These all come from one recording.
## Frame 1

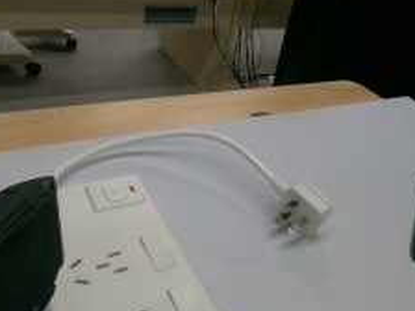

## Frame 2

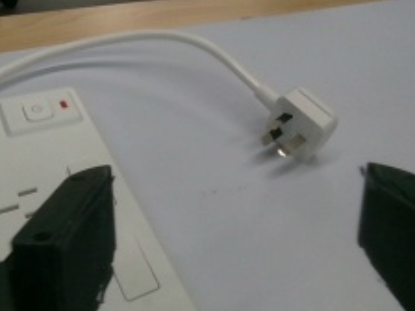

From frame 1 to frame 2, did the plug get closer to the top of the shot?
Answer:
yes
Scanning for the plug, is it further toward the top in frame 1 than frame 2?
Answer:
no
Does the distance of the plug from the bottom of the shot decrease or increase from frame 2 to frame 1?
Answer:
decrease
